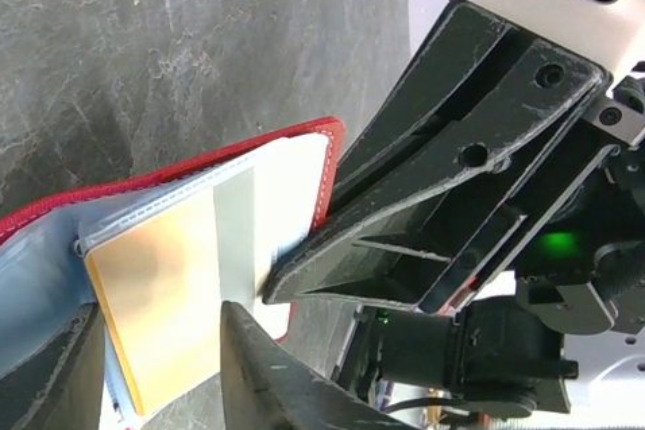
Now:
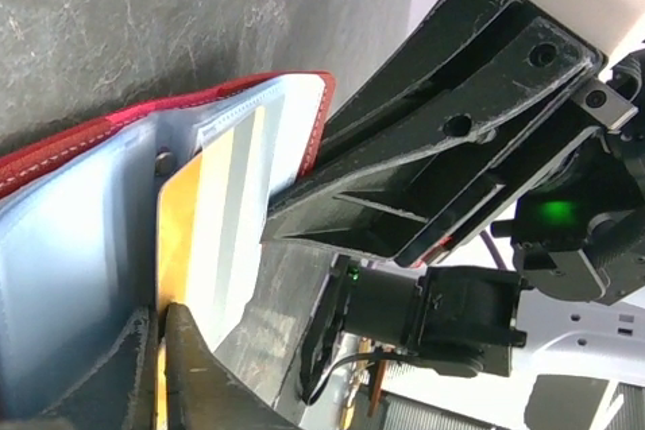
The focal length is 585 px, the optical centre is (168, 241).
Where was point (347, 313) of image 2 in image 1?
[381, 359]
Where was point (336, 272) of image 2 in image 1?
[364, 318]
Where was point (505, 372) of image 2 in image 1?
[563, 408]
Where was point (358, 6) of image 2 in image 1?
[323, 49]
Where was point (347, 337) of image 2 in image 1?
[386, 385]
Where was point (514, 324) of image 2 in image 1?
[564, 353]
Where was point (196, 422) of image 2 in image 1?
on the gripper
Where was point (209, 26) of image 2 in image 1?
[99, 81]
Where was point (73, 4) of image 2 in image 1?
out of view
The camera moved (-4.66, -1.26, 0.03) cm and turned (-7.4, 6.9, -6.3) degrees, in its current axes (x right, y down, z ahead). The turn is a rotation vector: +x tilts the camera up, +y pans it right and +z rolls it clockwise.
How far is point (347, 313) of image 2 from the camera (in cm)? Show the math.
Match in image 1: (381, 359)
Lens distortion: small
Without the rotation = (381, 359) rotated by (7.4, -6.9, 6.3) degrees = (292, 297)
Disparity in x = 292 - 347 = -55 px
Pixels from centre = 292 - 168 = 124 px
Depth = (focal length * move right - pixels from centre * move ahead) / disparity = (585 * (-4.66) - 124 * 0.03) / (-55) = (-2726.1 - 3.72) / (-55) = -2729.82 / (-55) = 49.6 cm
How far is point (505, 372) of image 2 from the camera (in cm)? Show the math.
Match in image 1: (563, 408)
Lens distortion: small
Without the rotation = (563, 408) rotated by (7.4, -6.9, 6.3) degrees = (444, 355)
Disparity in x = 444 - 505 = -61 px
Pixels from centre = 444 - 168 = 276 px
Depth = (focal length * move right - pixels from centre * move ahead) / disparity = (585 * (-4.66) - 276 * 0.03) / (-61) = (-2726.1 - 8.28) / (-61) = -2734.38 / (-61) = 44.8 cm
